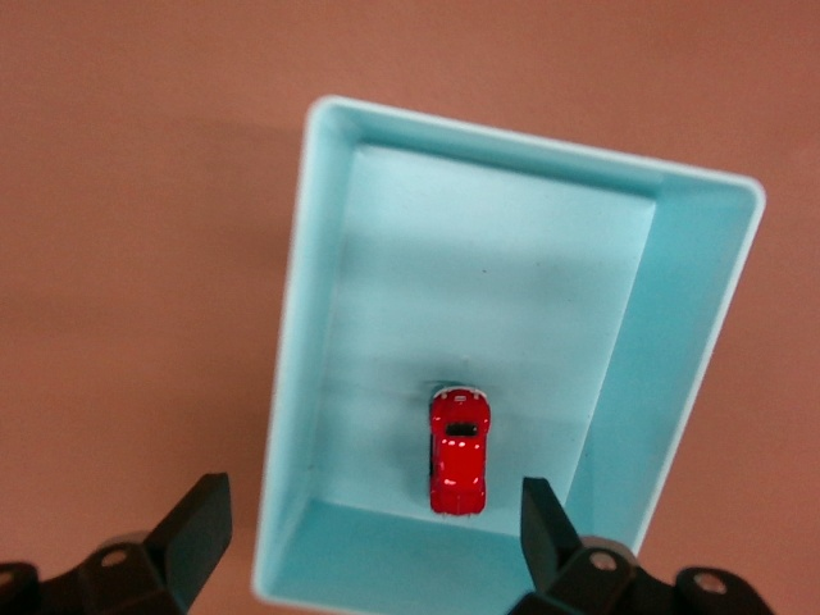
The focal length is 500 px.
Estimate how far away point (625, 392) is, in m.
0.35
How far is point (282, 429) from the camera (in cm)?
32.0
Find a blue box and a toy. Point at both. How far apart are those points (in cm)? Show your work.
Blue box: at (556, 276), depth: about 36.9 cm
Toy: at (459, 409), depth: about 36.5 cm
Difference across the image: about 12.2 cm
Depth difference = 36.9 - 36.5 = 0.4 cm
Total distance = sqrt(difference across the image^2 + depth difference^2) = sqrt(12.2^2 + 0.4^2) = 12.2 cm
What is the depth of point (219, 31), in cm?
33.2
